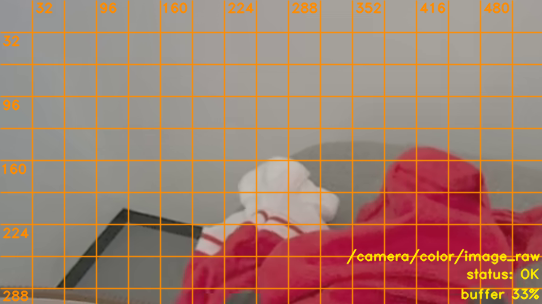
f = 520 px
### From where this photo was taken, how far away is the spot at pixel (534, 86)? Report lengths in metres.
The spot at pixel (534, 86) sits about 0.451 meters away.

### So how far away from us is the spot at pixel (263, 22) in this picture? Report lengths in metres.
The depth is 0.532 meters.

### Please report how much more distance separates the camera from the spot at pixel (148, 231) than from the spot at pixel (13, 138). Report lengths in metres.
It's 0.228 meters farther away.

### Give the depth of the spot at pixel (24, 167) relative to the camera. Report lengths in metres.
Around 0.694 meters.

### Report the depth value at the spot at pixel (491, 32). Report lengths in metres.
Somewhere near 0.439 meters.

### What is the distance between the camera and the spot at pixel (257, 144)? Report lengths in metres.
Around 0.643 meters.

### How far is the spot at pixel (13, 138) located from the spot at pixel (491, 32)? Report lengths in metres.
0.544 meters

